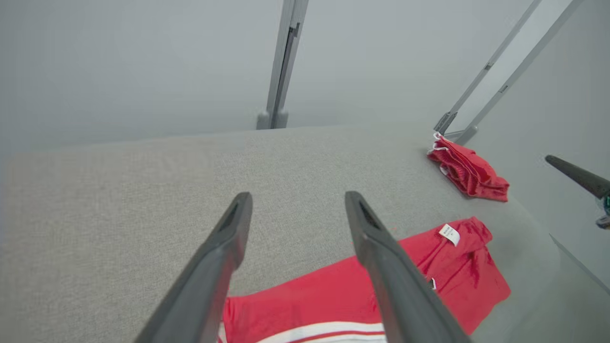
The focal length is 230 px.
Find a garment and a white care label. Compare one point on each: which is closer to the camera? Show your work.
Garment: pixel (467, 169), depth ≈ 47.8 cm
White care label: pixel (448, 231), depth ≈ 36.3 cm
Compare the depths: 36.3 < 47.8
Closer to the camera: white care label
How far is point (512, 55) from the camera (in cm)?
96.6
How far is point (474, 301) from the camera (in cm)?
31.6
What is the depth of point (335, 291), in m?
0.267
